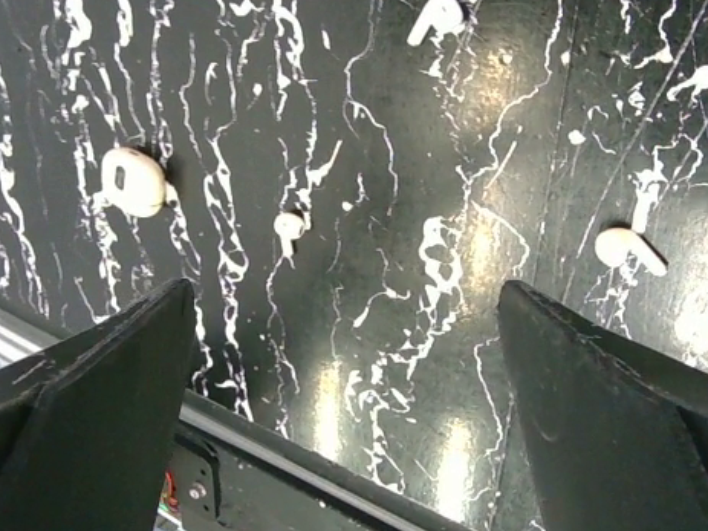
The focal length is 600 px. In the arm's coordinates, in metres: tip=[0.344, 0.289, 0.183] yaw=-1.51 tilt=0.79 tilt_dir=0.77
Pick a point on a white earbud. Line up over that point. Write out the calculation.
White earbud: pixel (442, 16)
Spot straight below the gripper: (544, 160)
Error right in the picture ≈ -0.050 m
Error up in the picture ≈ 0.066 m
Picture right, in the arm's axes = (cos(yaw), sin(yaw)) = (cos(-1.51), sin(-1.51)) = (0.061, -0.998)
Picture up, in the arm's axes = (-sin(yaw), cos(yaw)) = (0.998, 0.061)
Move = error right × picture right + error up × picture up = -0.050 × (0.061, -0.998) + 0.066 × (0.998, 0.061) = (0.063, 0.054) m
Target = tip + move = (0.344, 0.289) + (0.063, 0.054) = (0.407, 0.343) m
Distance to move = √(0.063² + 0.054²) = 0.083 m
Lined up already (within 0.02 m)? 0.083 ≥ 0.02, so no
